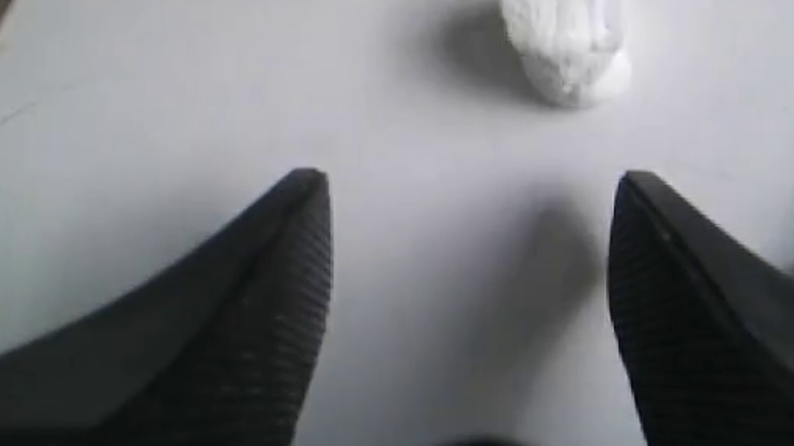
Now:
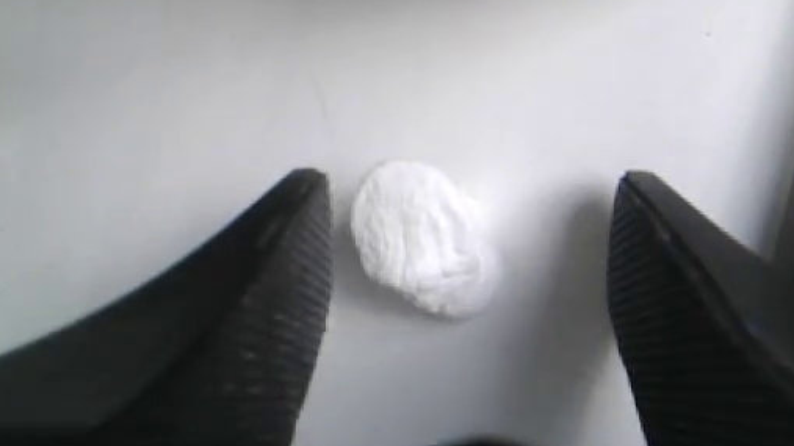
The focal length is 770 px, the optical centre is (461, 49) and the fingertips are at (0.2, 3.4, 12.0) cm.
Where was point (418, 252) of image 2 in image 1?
[570, 22]
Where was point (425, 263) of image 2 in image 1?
[576, 32]
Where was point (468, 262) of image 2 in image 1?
[616, 40]
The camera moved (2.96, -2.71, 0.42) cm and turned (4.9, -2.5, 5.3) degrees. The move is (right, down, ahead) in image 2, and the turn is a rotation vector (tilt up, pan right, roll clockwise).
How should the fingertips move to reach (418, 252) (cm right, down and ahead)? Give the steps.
Same point in image 1: (570, 22)
Lens distortion: small
Corrected for the turn = (570, 22) rotated by (-4.9, 2.5, -5.3) degrees = (605, 76)
Shift in x = 605 - 418 = 187 px
Pixels from centre = 605 - 461 = 144 px
Depth = (focal length * move right - pixels from centre * move ahead) / shift = (770 * 2.96 - 144 * 0.42) / 187 = (2279.2 - 60.48) / 187 = 2218.72 / 187 = 11.9 cm
Right of the camera = (x - centre x) * depth / focal length = (418 - 461) * 11.9 / 770 = -0.7 cm
Down from the camera = (y - centre y) * depth / focal length = (252 - 49) * 11.9 / 770 = 3.1 cm
Offset = (right, down, depth) - fingertips = (-0.7, 3.1, 11.9) - (0.2, 3.4, 12.0) = (-0.9, -0.3, -0.1) cm
Between the fingers? yes
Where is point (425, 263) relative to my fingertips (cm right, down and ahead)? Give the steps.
Same point in image 1: (576, 32)
Lens distortion: small
Corrected for the turn = (576, 32) rotated by (-4.9, 2.5, -5.3) degrees = (612, 86)
Shift in x = 612 - 425 = 187 px
Pixels from centre = 612 - 461 = 151 px
Depth = (focal length * move right - pixels from centre * move ahead) / shift = (770 * 2.96 - 151 * 0.42) / 187 = (2279.2 - 63.42) / 187 = 2215.78 / 187 = 11.8 cm
Right of the camera = (x - centre x) * depth / focal length = (425 - 461) * 11.8 / 770 = -0.6 cm
Down from the camera = (y - centre y) * depth / focal length = (263 - 49) * 11.8 / 770 = 3.3 cm
Offset = (right, down, depth) - fingertips = (-0.6, 3.3, 11.8) - (0.2, 3.4, 12.0) = (-0.8, -0.1, -0.2) cm
Between the fingers? yes
